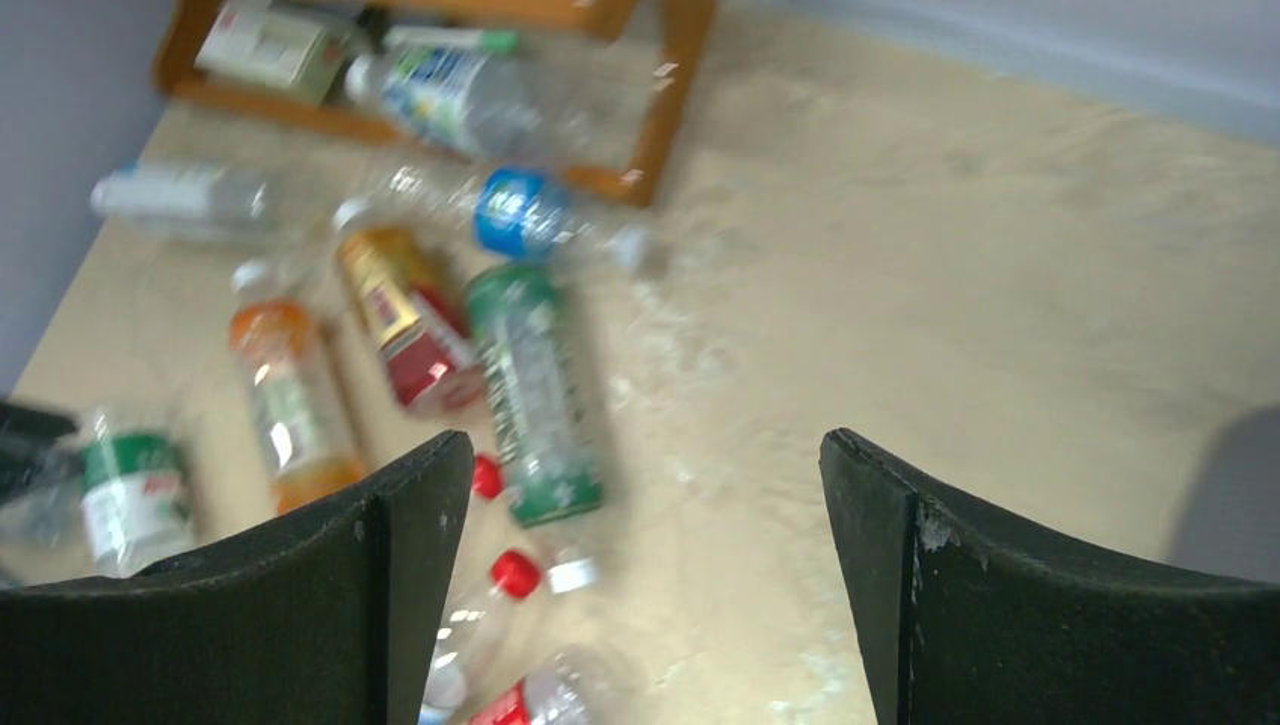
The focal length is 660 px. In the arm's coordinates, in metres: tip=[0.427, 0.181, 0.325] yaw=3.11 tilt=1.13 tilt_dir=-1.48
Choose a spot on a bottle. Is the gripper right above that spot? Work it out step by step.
Bottle: pixel (278, 343)
Spot straight below the gripper: (759, 489)
Error right in the image ≈ -0.348 m
Error up in the image ≈ 0.109 m
Image right, in the arm's axes = (cos(yaw), sin(yaw)) = (cos(3.11), sin(3.11)) = (-1.000, 0.032)
Image up, in the arm's axes = (-sin(yaw), cos(yaw)) = (-0.032, -1.000)
Move = error right × image right + error up × image up = -0.348 × (-1.000, 0.032) + 0.109 × (-0.032, -1.000) = (0.345, -0.120) m
Target = tip + move = (0.427, 0.181) + (0.345, -0.120) = (0.772, 0.061) m
Length of the move = √(0.345² + (-0.120)²) = 0.365 m
Lined up (within 0.02 m)? 0.365 ≥ 0.02, so no
